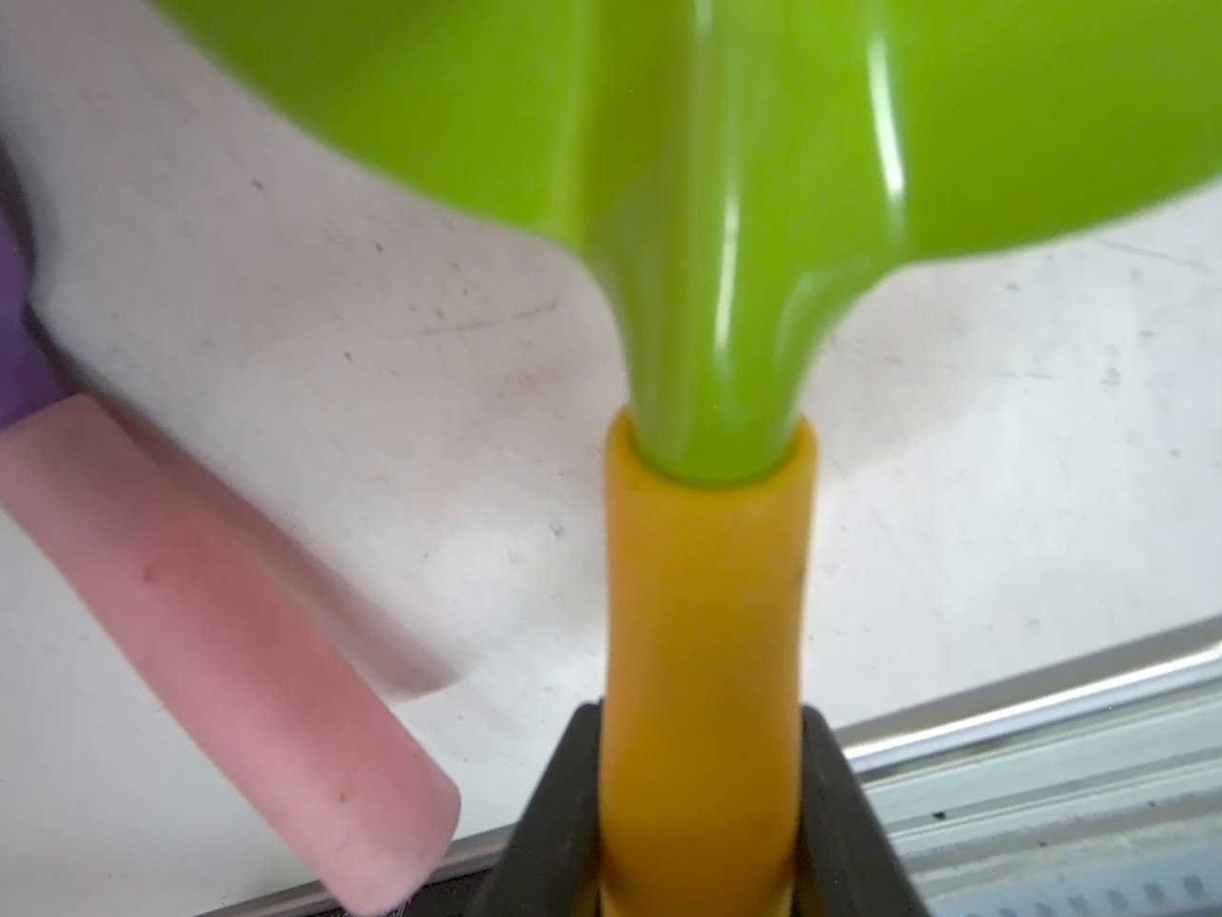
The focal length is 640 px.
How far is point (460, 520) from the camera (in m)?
0.12
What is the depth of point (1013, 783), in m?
0.17
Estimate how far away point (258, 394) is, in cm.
10.5
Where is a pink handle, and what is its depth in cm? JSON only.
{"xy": [237, 663], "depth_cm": 10.6}
